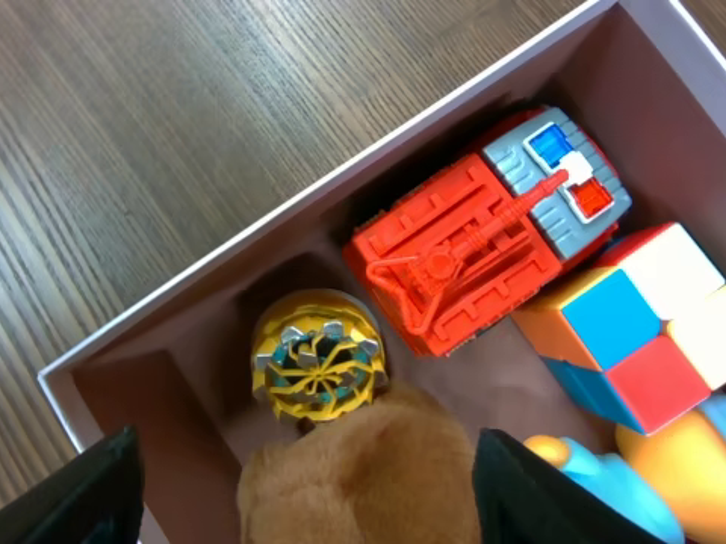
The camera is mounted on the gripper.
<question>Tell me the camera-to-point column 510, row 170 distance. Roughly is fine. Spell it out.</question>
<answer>Fifteen centimetres</answer>
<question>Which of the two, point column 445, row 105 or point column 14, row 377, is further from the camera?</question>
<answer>Point column 14, row 377</answer>
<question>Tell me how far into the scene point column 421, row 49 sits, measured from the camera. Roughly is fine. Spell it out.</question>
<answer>Twenty-two centimetres</answer>
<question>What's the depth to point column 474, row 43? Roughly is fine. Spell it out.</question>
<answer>Twenty-two centimetres</answer>
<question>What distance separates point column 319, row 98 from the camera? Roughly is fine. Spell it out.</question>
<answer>Twenty-two centimetres</answer>
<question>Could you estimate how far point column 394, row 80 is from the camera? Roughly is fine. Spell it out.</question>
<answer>Twenty-two centimetres</answer>
